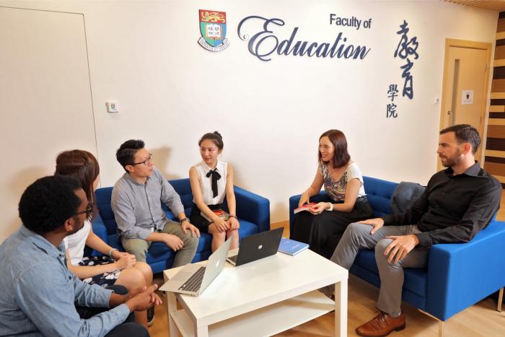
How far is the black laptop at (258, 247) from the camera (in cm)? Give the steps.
Endpoints: (227, 257), (281, 240)
Actual size ~ 32.0 cm
Size in the image = sqrt((281 - 227)**2 + (257 - 240)**2) = 57 px
Focal length ~ 350 px
Distance from the camera = focal length * actual size / size in the image = 350 * 32.0 / 57 = 196.5 cm
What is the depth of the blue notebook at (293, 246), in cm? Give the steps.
Endpoints: (280, 240), (308, 248)
Actual size ~ 18.0 cm
Size in the image = sqrt((308 - 280)**2 + (248 - 240)**2) = 29 px
Distance from the camera = focal length * actual size / size in the image = 350 * 18.0 / 29 = 217.2 cm
